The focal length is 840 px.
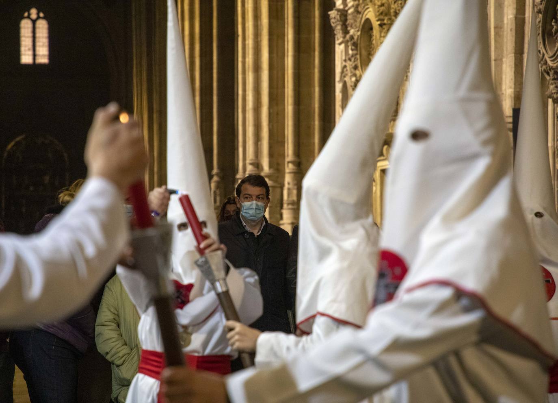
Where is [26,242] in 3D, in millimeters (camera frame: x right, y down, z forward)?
(-429, 70, 1427)

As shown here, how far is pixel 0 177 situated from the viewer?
2584 centimetres

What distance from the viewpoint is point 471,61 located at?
66.7 inches

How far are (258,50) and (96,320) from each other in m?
7.10

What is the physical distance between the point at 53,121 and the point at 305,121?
1674 centimetres

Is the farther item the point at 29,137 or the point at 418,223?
the point at 29,137

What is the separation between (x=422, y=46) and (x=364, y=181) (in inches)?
28.4

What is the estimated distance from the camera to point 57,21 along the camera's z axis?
2620cm

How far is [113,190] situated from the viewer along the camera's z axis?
1.42 m

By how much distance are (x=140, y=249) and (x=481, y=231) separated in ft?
2.02

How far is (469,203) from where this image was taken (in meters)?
1.58

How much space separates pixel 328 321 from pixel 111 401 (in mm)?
3562

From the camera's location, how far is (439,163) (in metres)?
1.60

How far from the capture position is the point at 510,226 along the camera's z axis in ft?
5.15

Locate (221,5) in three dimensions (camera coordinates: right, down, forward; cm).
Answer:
(-105, -360, 1540)

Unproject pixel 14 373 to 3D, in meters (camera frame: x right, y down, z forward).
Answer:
(-1.55, 1.01, 4.93)

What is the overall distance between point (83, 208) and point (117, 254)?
0.10 meters

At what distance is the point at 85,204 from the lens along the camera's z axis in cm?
141

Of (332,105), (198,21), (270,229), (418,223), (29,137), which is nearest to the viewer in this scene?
(418,223)

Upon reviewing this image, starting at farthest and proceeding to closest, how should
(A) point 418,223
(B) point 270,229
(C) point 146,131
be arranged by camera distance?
1. (C) point 146,131
2. (B) point 270,229
3. (A) point 418,223

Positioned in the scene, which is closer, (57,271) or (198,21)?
(57,271)

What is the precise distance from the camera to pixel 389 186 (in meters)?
1.68

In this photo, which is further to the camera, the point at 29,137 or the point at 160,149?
the point at 29,137
